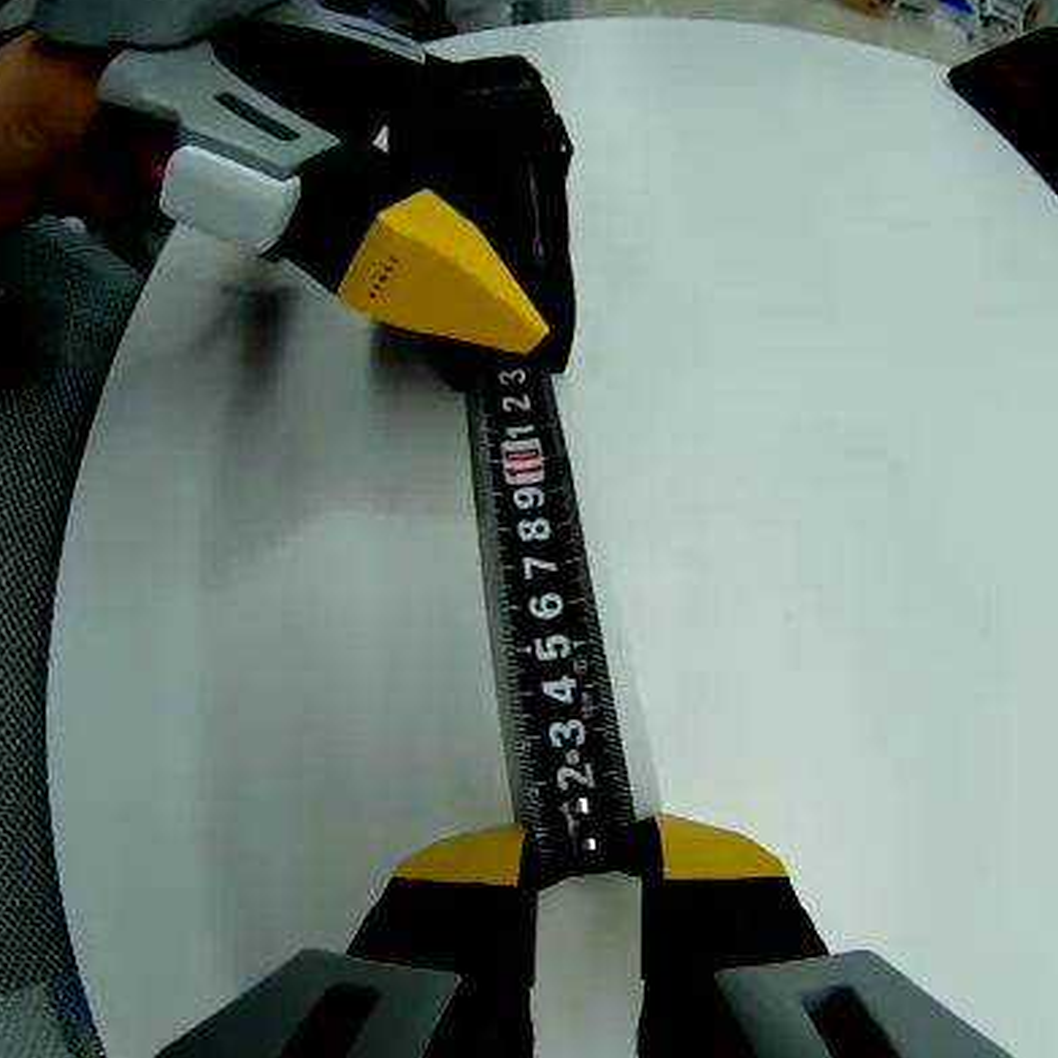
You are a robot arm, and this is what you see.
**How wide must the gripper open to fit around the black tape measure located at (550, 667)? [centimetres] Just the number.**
2.3

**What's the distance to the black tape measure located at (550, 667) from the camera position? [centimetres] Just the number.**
12.1

